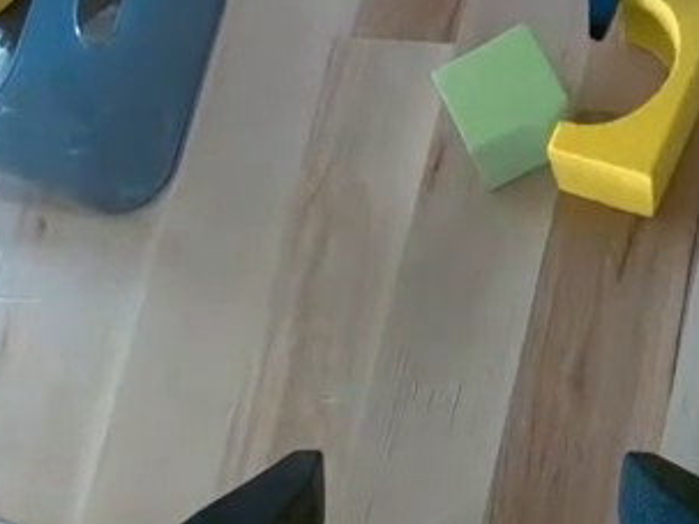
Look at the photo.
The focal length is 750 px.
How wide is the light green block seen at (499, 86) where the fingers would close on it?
1.2 in
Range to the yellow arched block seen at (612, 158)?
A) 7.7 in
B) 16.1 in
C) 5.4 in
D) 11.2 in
A) 7.7 in
